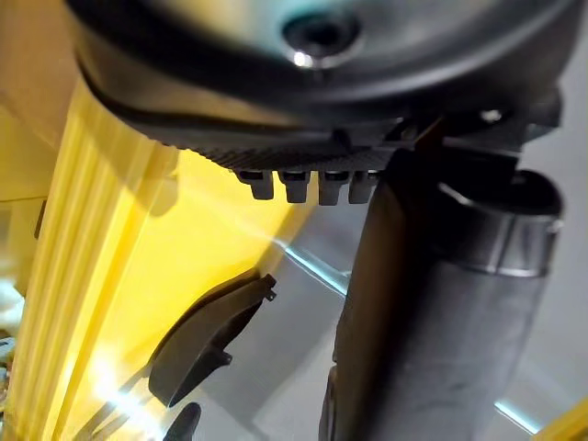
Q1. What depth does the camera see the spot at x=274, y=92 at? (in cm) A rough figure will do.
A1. Approximately 5 cm.

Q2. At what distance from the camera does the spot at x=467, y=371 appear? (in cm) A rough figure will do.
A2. Maybe 5 cm.

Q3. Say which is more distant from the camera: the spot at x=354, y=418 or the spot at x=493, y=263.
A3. The spot at x=354, y=418, it's more distant.

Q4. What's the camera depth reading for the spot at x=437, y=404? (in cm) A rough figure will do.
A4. 6 cm or so.

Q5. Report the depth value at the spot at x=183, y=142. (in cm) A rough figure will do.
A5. The camera is 6 cm from the spot at x=183, y=142.

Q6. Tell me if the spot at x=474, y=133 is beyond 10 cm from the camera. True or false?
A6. false

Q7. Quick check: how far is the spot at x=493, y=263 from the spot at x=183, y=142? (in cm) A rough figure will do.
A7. About 7 cm apart.

